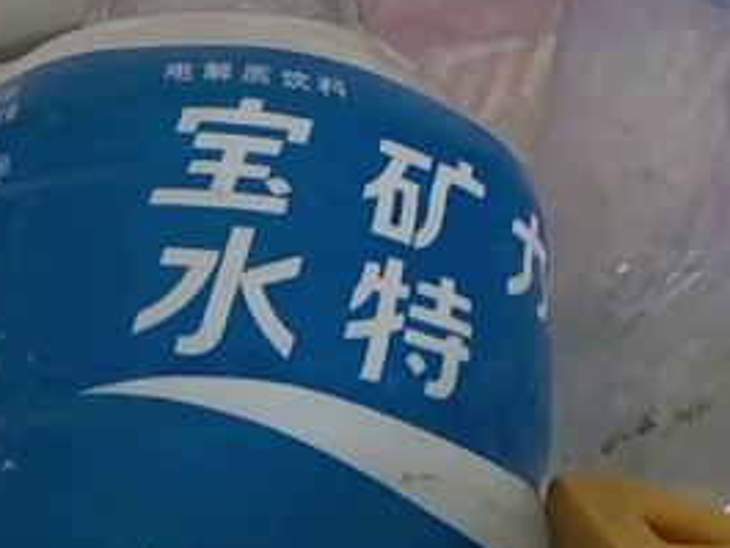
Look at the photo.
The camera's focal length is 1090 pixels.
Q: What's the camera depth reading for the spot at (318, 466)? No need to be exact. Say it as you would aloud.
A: Eight centimetres.
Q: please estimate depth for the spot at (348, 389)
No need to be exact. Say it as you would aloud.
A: Eight centimetres.
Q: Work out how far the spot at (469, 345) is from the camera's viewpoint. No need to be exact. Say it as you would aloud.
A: Nine centimetres.
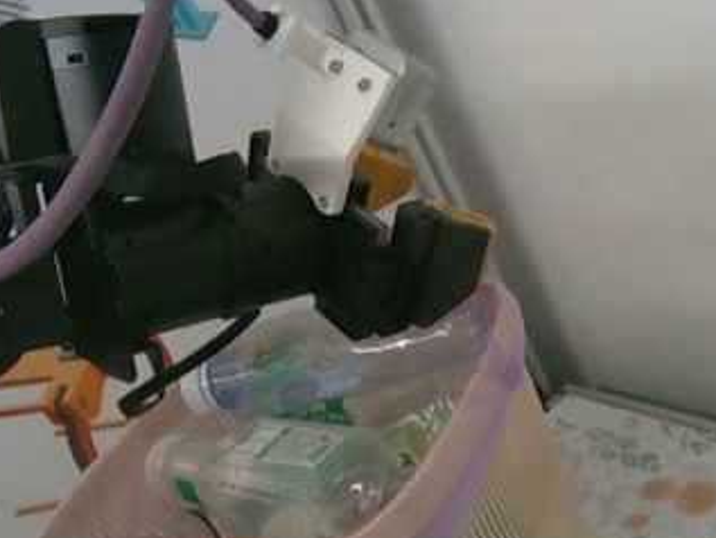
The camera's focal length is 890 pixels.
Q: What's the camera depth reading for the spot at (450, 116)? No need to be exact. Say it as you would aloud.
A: Eighty-eight centimetres.
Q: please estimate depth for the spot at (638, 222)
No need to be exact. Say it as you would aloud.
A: Seventy-six centimetres.
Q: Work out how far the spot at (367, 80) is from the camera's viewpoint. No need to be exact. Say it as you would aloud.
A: Thirty-nine centimetres.
